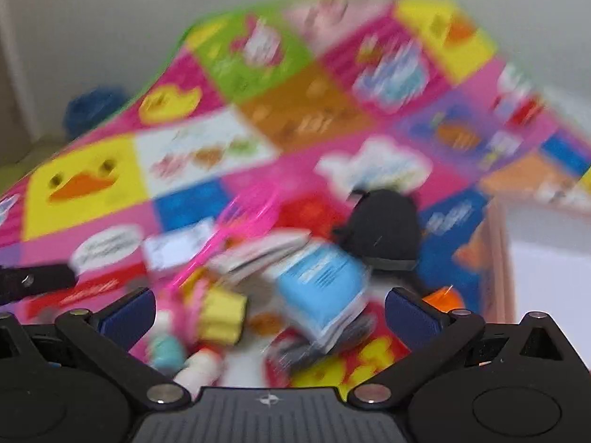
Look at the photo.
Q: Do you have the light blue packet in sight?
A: yes
